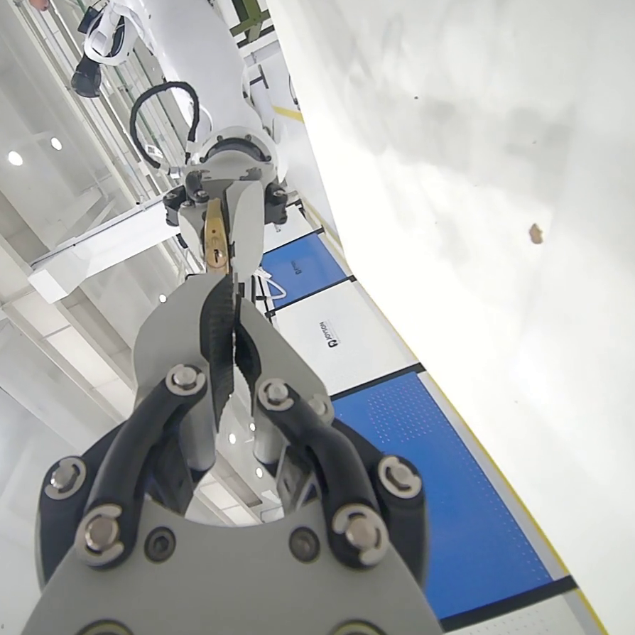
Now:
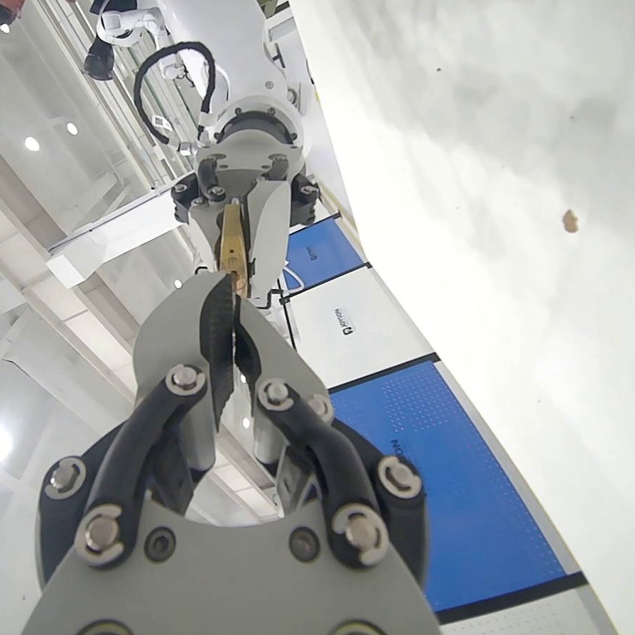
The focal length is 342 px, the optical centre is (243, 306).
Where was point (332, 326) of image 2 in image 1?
[317, 339]
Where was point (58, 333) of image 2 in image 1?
[39, 349]
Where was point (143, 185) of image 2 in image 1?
[128, 199]
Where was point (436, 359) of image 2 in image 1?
[420, 369]
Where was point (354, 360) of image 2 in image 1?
[339, 373]
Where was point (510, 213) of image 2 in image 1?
[479, 226]
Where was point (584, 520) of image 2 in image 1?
[562, 517]
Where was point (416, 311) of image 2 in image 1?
[397, 321]
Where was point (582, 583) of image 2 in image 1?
[570, 588]
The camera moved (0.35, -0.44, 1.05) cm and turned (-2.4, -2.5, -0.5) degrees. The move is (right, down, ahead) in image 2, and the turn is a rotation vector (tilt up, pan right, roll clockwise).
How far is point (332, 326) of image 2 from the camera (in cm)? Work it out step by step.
Match in image 1: (317, 339)
Lens distortion: small
With the camera's turn undone = (317, 339) rotated by (2.4, 2.5, 0.5) degrees = (332, 326)
Parallax in x = 332 - 332 = 0 px, too small to triangulate
Depth by eye ≈ 320.3 cm
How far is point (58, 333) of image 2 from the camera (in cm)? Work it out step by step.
Match in image 1: (39, 349)
Lens distortion: small
With the camera's turn undone = (39, 349) rotated by (2.4, 2.5, 0.5) degrees = (59, 332)
Parallax in x = 59 - 58 = 1 px, too small to triangulate
Depth by eye ≈ 427.3 cm
